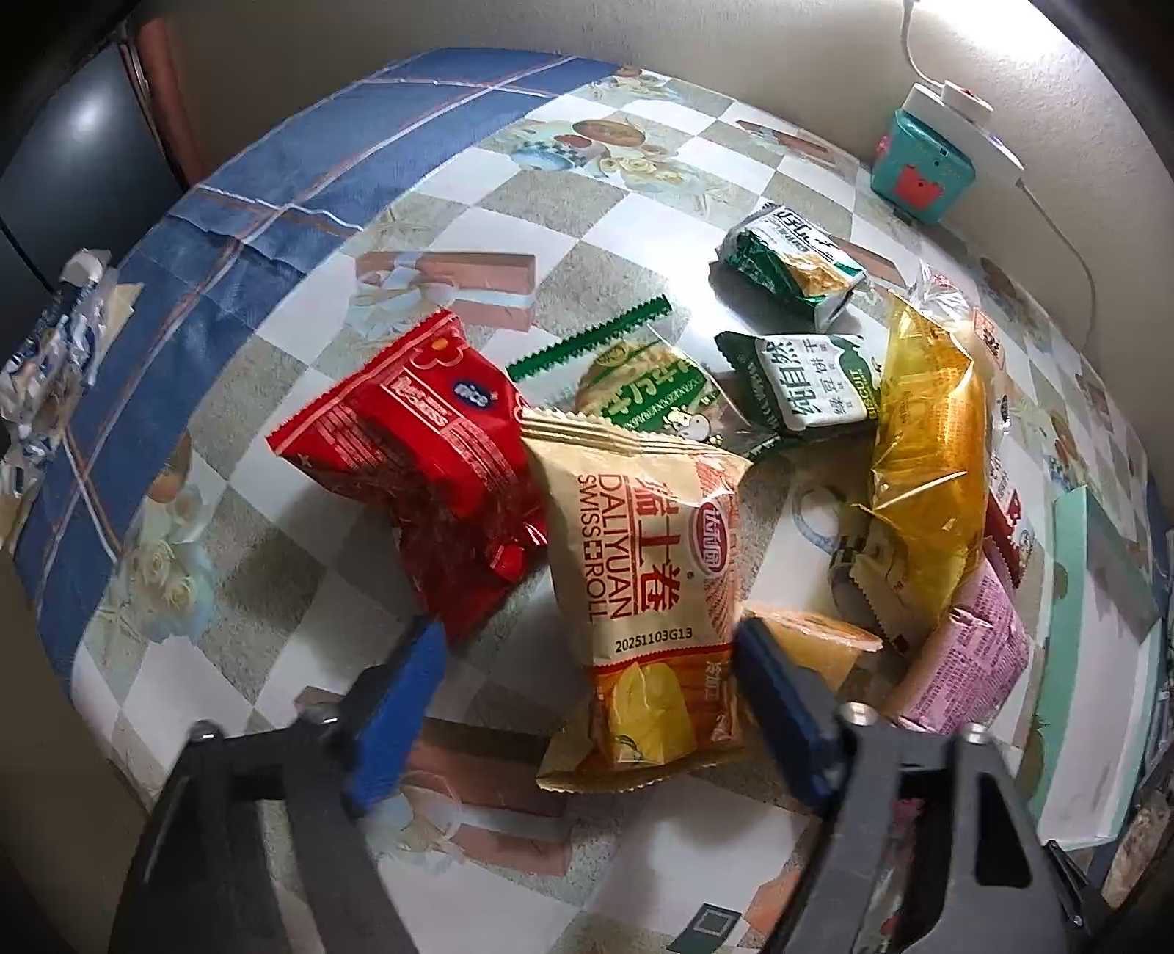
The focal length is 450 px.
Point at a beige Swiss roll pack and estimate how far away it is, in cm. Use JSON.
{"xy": [646, 588], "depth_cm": 10.6}
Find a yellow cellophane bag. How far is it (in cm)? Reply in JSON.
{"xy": [925, 470], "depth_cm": 11.1}
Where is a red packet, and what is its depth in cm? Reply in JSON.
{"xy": [434, 470], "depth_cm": 11.2}
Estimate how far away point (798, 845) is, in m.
0.121
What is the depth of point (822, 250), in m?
0.182
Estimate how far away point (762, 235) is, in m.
0.178
